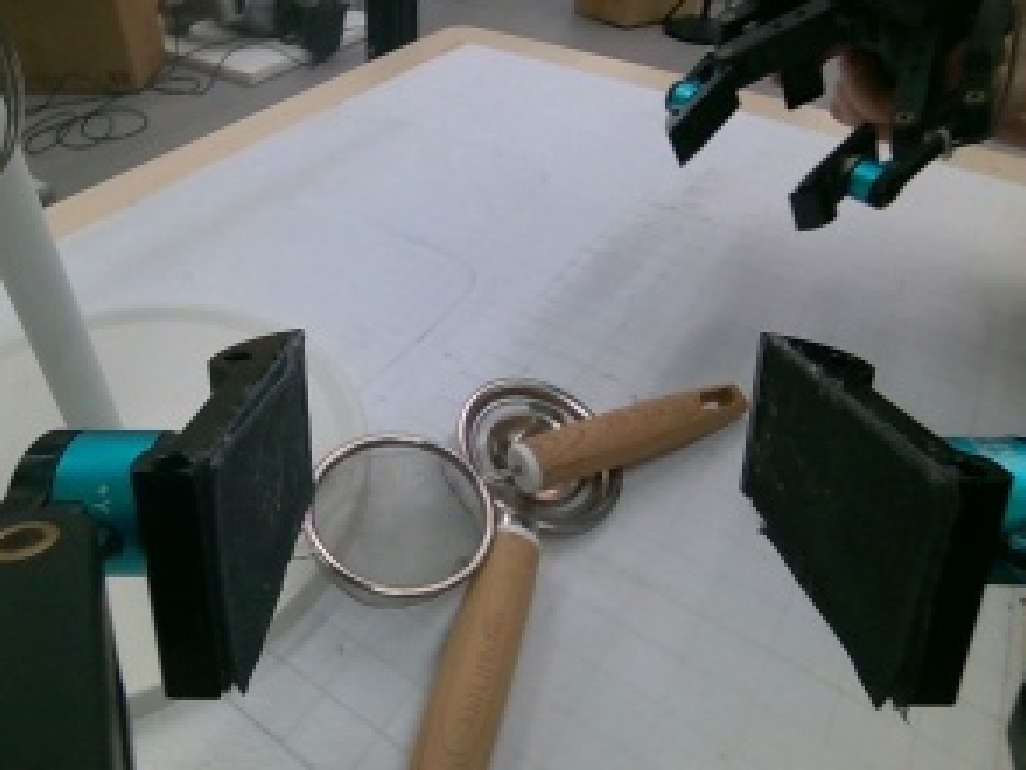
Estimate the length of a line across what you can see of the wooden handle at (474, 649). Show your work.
Real size: about 2.2 cm
Opposite edges: (448, 642), (515, 661)
Apparent size = sqrt((515 - 448)^2 + (661 - 642)^2) = 70 px
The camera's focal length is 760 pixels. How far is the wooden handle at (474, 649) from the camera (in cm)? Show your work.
Distance from the camera = focal length * real size / apparent size = 760 * 2.2 / 70 = 23.9 cm
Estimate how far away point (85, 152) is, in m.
1.884
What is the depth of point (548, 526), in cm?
28.7
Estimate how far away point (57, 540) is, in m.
0.064
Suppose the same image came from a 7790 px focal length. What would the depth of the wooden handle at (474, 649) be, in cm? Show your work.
Distance from the camera = focal length * real size / apparent size = 7790 * 2.2 / 70 = 244.8 cm
